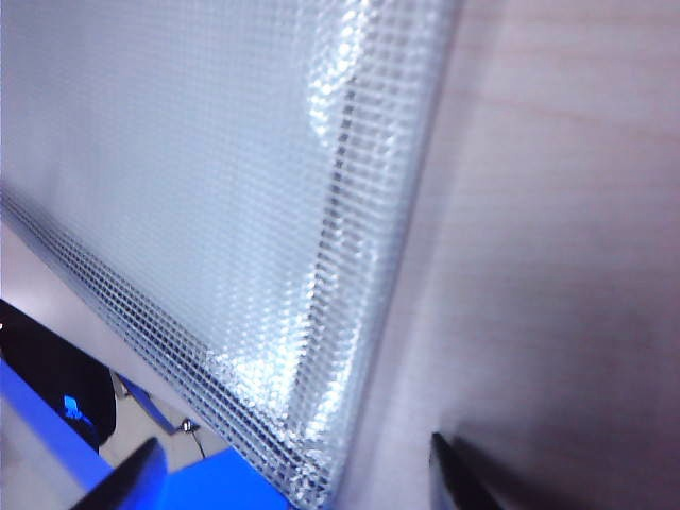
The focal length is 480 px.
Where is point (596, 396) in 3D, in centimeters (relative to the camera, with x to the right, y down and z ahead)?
(4.2, 2.4, 8.1)

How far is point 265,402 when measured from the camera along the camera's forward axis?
0.461ft

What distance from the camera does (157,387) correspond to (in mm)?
186

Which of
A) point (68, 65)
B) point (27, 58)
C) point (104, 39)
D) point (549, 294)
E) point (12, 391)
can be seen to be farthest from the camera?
point (12, 391)

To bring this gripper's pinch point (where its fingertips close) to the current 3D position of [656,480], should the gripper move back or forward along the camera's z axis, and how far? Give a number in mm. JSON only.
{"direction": "back", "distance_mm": 18}

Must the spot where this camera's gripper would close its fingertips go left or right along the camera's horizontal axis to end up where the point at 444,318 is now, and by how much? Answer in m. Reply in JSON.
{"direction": "right", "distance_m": 0.029}

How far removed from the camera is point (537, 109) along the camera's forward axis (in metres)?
0.08

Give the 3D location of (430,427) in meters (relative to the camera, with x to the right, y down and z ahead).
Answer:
(0.018, 0.038, 0.104)

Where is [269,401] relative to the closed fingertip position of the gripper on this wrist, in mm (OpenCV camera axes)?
(-13, 5, 44)

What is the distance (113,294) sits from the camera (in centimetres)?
19.4

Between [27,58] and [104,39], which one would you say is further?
[27,58]

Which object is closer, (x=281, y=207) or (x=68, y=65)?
(x=281, y=207)

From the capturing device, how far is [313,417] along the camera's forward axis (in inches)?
5.03

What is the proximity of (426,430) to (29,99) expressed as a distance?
0.23 m

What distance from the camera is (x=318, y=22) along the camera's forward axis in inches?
4.17

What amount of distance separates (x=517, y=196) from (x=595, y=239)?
14mm

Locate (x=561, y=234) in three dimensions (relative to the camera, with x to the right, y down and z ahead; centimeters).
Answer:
(3.6, -0.3, 8.0)

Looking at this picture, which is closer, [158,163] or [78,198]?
[158,163]

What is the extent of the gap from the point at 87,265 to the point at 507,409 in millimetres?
182

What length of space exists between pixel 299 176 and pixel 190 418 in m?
0.10

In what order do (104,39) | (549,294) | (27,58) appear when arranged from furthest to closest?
1. (27,58)
2. (104,39)
3. (549,294)

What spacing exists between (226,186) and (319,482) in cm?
8.4

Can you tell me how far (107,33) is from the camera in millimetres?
165

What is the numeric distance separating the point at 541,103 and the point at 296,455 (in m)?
0.11

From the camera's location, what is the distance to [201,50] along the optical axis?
0.440ft

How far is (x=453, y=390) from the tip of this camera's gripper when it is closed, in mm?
32

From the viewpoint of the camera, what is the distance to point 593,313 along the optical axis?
0.08m
